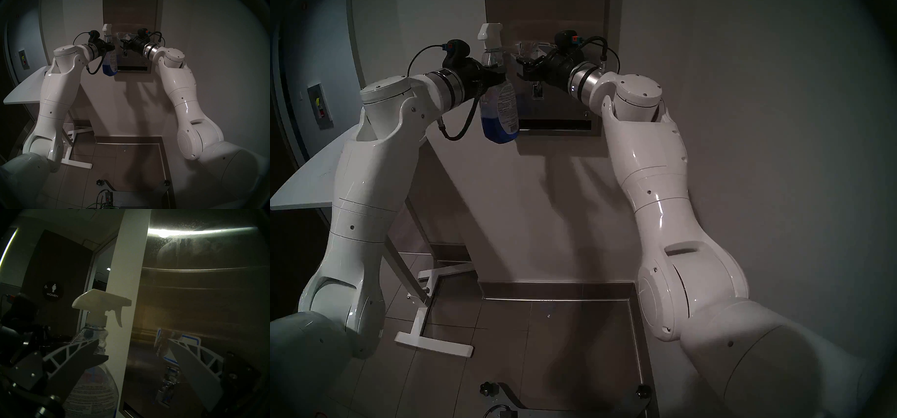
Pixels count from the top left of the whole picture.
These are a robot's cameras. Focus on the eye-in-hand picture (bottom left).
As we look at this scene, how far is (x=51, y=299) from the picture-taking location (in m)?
1.345

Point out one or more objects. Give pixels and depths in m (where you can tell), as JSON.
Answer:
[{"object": "WOMEN sign", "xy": [52, 290], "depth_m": 1.347}, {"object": "trigger", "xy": [119, 317]}]

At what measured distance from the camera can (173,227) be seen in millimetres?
226

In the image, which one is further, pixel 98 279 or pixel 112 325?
pixel 98 279

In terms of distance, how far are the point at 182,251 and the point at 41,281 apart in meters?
1.739

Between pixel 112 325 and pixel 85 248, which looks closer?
pixel 112 325

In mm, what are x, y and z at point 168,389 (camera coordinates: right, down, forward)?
(67, 147, 175)

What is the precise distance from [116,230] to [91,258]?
710 millimetres

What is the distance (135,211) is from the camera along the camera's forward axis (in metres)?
0.480

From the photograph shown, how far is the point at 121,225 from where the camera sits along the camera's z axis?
0.568 metres

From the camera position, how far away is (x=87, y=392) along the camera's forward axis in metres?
0.122

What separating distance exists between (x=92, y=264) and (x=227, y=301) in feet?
6.711

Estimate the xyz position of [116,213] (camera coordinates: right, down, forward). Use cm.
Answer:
(-21.8, -128.9, 110.8)

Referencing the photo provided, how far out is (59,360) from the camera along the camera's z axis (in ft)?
0.209

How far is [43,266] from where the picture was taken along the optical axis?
120.6 cm

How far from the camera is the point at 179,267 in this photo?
20.2 cm

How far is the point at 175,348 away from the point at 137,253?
40.1 cm

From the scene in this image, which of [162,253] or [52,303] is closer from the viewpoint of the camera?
[162,253]
